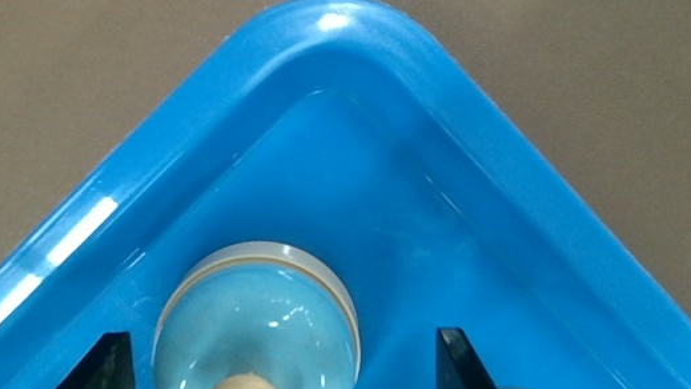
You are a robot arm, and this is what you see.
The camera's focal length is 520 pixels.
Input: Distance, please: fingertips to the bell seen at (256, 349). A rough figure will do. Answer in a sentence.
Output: From the fingertips, the distance to the bell seen at (256, 349) comes to 3 centimeters.
